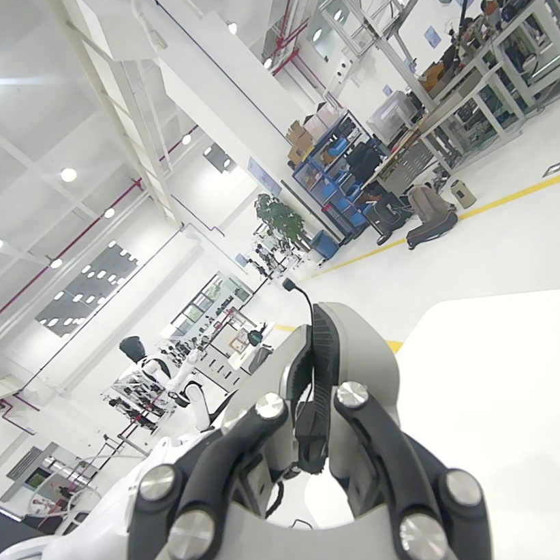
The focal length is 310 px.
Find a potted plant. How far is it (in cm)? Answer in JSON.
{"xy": [276, 214], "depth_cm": 572.5}
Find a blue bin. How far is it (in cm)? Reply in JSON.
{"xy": [321, 241], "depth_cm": 555.8}
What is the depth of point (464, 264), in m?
2.232
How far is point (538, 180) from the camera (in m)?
2.252
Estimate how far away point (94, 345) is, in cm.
675.7
